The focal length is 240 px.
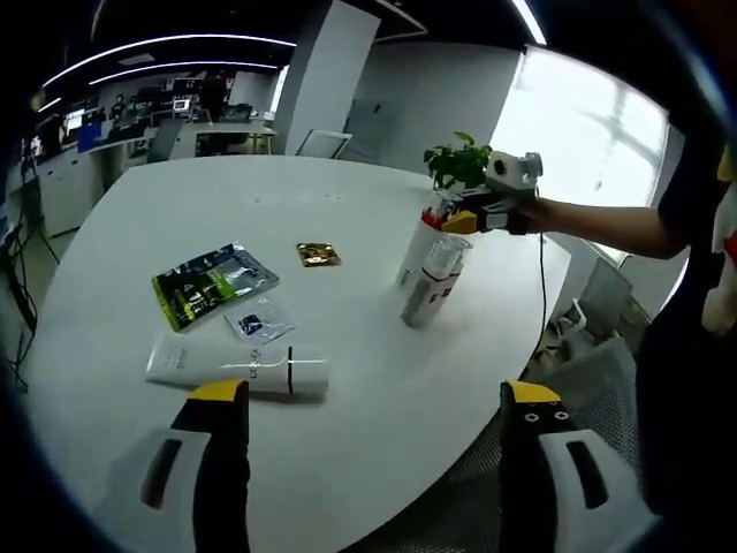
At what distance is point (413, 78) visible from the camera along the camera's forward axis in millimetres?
2472

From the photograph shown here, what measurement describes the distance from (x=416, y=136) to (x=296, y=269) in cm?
302.1

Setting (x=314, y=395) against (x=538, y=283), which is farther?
(x=538, y=283)

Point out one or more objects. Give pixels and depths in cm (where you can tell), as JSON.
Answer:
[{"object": "small clear sachet", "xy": [259, 320]}, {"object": "gold sachet", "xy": [318, 252], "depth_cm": 40.4}, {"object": "green packet", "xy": [212, 281], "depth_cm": 27.0}, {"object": "white tube", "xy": [236, 368], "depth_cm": 17.8}]

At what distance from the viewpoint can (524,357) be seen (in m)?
0.33

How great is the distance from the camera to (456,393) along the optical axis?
25.0 cm

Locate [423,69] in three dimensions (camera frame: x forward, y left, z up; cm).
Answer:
(234.0, -65.3, 275.9)

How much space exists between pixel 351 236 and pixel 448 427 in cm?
38.8

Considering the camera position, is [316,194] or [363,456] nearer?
[363,456]

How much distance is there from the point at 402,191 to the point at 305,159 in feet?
1.57

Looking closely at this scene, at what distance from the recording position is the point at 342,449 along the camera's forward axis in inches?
6.69

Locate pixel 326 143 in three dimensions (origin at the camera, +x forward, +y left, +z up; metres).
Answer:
(1.221, 0.272, 0.753)

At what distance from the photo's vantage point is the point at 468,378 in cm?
27.3

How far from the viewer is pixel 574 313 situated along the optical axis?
3.769 ft

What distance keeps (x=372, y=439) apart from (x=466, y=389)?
13.5 centimetres

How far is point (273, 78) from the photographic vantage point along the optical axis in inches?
157.52

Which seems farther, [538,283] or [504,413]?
[538,283]

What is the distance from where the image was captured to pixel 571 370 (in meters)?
0.22
